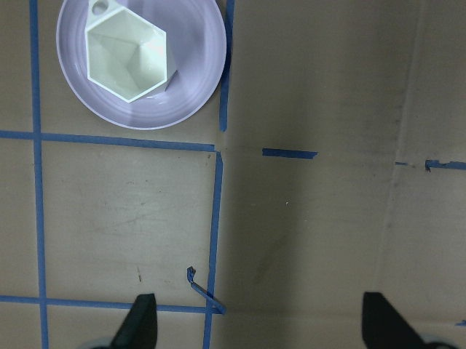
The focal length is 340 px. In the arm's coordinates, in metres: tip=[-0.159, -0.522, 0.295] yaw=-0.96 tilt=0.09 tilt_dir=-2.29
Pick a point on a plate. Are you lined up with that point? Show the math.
Plate: pixel (196, 79)
Going straight down, the gripper lands at: (239, 176)
Error right in the image ≈ -0.055 m
Error up in the image ≈ 0.126 m
Image right, in the arm's axes = (cos(yaw), sin(yaw)) = (cos(-0.96), sin(-0.96)) = (0.574, -0.819)
Image up, in the arm's axes = (-sin(yaw), cos(yaw)) = (0.819, 0.574)
Move = error right × image right + error up × image up = -0.055 × (0.574, -0.819) + 0.126 × (0.819, 0.574) = (0.072, 0.117) m
Goal = tip + move = (-0.159, -0.522) + (0.072, 0.117) = (-0.087, -0.405) m
Distance to move = √(0.072² + 0.117²) = 0.137 m
Lined up (within 0.02 m)? 0.137 ≥ 0.02, so no
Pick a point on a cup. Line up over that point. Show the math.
Cup: pixel (128, 56)
Going straight down, the gripper lands at: (239, 176)
Error right in the image ≈ -0.138 m
Error up in the image ≈ 0.154 m
Image right, in the arm's axes = (cos(yaw), sin(yaw)) = (cos(-0.96), sin(-0.96)) = (0.574, -0.819)
Image up, in the arm's axes = (-sin(yaw), cos(yaw)) = (0.819, 0.574)
Move = error right × image right + error up × image up = -0.138 × (0.574, -0.819) + 0.154 × (0.819, 0.574) = (0.047, 0.201) m
Goal = tip + move = (-0.159, -0.522) + (0.047, 0.201) = (-0.112, -0.321) m
Distance to move = √(0.047² + 0.201²) = 0.206 m
Already lined up (within 0.02 m)? 0.206 ≥ 0.02, so no
